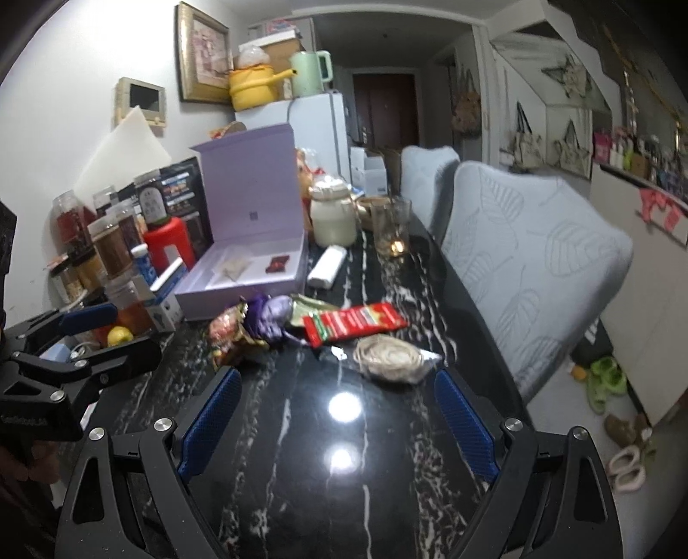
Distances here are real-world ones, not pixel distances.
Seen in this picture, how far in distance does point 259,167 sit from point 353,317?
0.384 m

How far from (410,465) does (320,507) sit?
0.091 m

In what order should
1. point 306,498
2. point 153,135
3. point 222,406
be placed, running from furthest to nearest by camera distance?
point 153,135, point 306,498, point 222,406

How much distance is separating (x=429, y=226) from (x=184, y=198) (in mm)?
635

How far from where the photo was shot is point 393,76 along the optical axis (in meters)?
2.833

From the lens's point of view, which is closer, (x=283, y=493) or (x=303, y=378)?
(x=283, y=493)

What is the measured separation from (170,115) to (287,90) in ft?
2.244

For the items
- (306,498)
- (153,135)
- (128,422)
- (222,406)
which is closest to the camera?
(222,406)

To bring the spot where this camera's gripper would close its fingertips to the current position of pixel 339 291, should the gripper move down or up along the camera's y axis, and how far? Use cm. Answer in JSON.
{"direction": "up", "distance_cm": 3.9}

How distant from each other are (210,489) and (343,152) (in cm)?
124.2

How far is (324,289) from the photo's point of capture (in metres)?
0.463

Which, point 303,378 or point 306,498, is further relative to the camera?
point 303,378

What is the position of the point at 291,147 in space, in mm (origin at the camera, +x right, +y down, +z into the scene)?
(-100, -307, 491)

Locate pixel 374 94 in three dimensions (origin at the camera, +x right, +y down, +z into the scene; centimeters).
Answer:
(52.5, -290.3, 304.6)

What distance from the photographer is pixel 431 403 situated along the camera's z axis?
0.257 meters

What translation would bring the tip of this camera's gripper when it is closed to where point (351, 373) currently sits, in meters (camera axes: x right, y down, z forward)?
(0.015, 0.059, 0.176)

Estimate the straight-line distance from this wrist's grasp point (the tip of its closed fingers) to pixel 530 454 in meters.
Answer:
0.096

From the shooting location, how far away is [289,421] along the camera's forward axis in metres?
0.256

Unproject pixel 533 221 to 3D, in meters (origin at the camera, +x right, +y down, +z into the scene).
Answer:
(0.319, -0.117, 0.335)

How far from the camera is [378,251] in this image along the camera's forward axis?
56.1cm

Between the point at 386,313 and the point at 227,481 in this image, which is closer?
the point at 227,481

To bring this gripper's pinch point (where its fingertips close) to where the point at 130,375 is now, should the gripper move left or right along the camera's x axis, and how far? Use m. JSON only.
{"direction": "left", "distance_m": 0.100}

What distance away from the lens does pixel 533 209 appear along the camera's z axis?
1.117 ft

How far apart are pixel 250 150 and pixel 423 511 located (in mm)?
647

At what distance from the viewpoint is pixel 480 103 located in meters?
1.482

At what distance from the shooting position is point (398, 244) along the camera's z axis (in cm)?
52.8

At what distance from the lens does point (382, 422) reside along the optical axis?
0.246m
